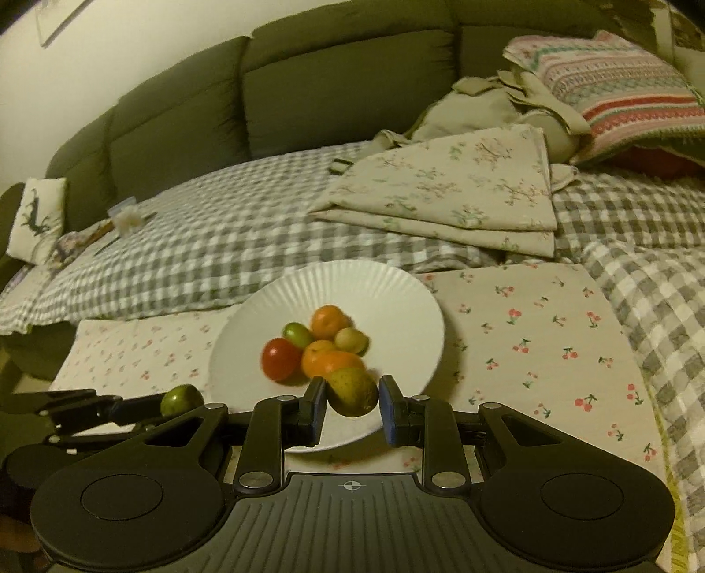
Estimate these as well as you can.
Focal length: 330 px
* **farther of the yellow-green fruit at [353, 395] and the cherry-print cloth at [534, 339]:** cherry-print cloth
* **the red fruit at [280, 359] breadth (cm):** 3.3
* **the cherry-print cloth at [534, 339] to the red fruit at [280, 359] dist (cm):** 22.0
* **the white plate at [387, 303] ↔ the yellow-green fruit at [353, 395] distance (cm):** 18.6
